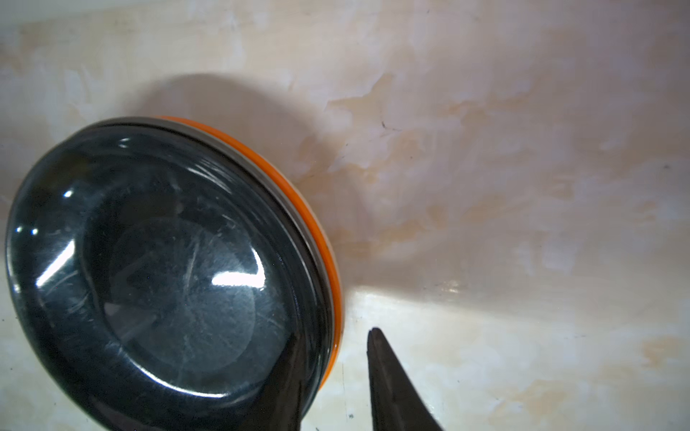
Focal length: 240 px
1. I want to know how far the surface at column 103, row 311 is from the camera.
12.3 cm
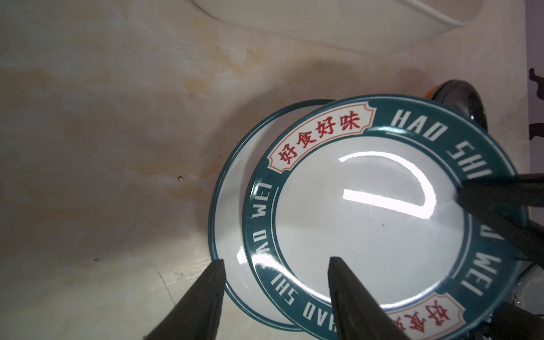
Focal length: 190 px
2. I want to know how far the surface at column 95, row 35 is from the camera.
11.8 cm
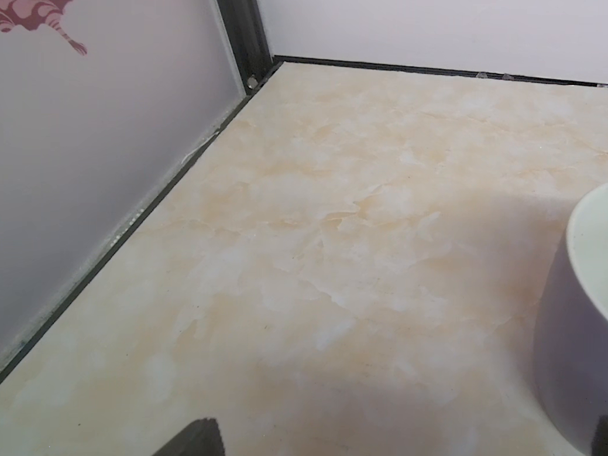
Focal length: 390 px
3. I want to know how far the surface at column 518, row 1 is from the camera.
34.1 cm
